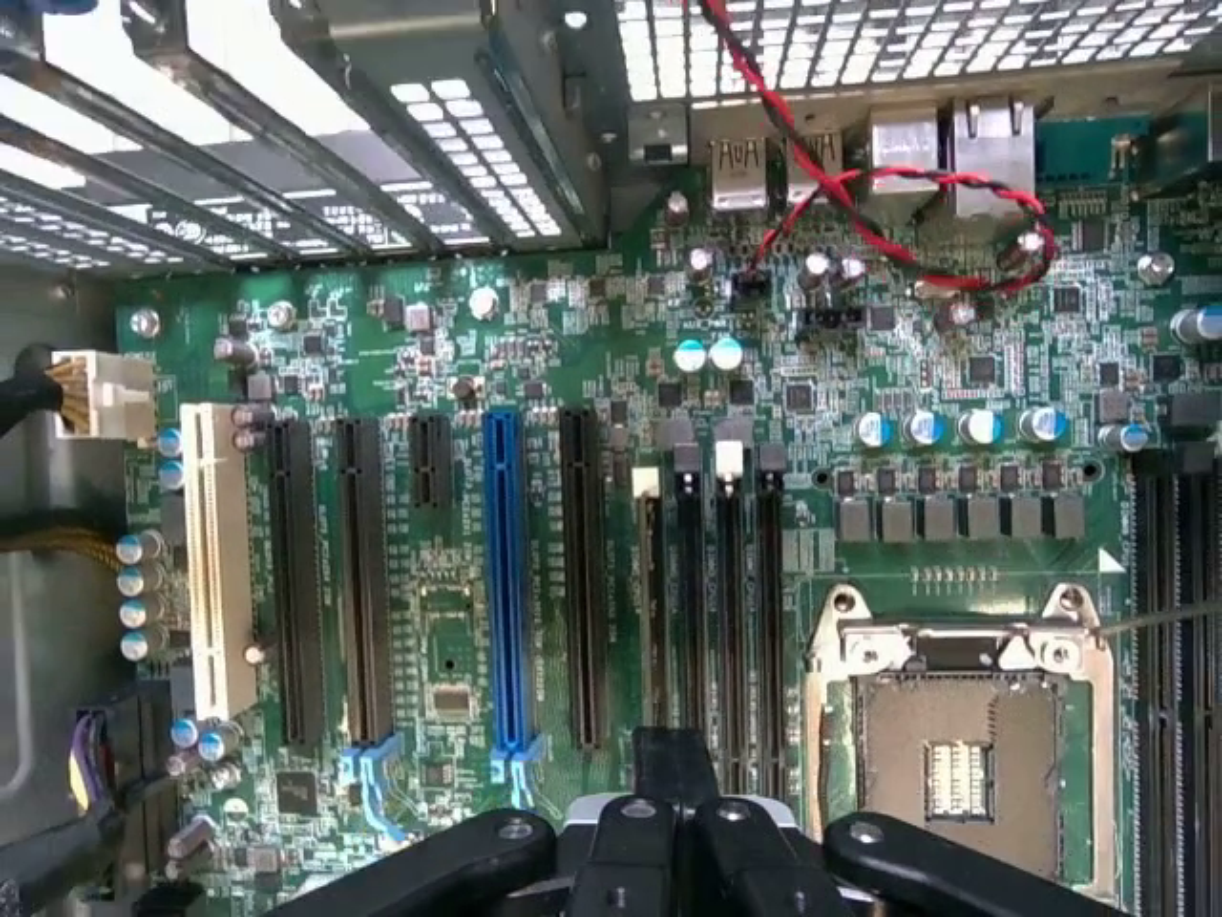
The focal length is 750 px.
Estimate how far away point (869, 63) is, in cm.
14.8
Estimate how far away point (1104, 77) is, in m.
0.15
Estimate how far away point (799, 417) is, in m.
0.20
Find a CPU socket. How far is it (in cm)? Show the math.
Pixel: (955, 746)
Edges: (806, 740), (1114, 740)
Apparent span = 1114 − 806 = 308 px
Physical span ≈ 7.7 cm
Depth = focal length × physical span / apparent span = 750 × 7.7 / 308 = 18.8 cm
